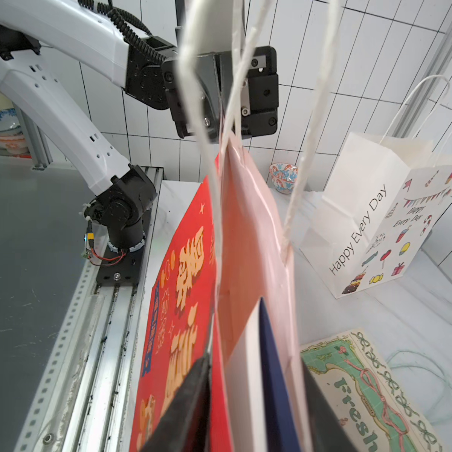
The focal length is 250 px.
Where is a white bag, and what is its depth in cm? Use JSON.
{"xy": [382, 204], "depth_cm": 39.9}
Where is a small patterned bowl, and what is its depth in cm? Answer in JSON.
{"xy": [282, 171], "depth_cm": 76.9}
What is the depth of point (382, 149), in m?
0.395
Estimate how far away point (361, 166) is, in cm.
42.7
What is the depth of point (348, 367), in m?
0.406
